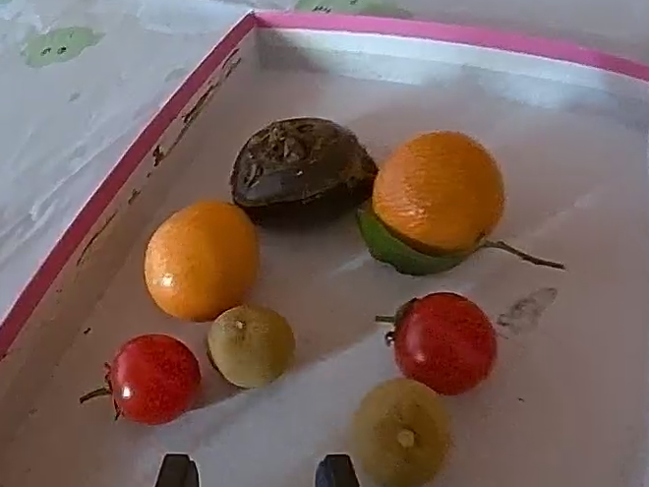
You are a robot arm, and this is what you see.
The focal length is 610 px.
Prompt: The gripper is over the small orange at 200,261 and must go to the dark wrinkled fruit at 304,167. Which way across the image should it move, left or right?
Response: right

Prompt: Looking from the camera, where would a wedge on the small orange at 200,261 stop it from drifting sideways into the dark wrinkled fruit at 304,167, left or right?
Response: right

